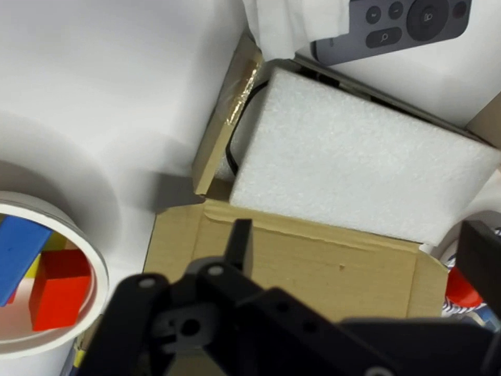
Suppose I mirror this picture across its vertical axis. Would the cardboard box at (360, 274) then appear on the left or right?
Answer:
Left
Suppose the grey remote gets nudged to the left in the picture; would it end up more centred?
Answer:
Yes
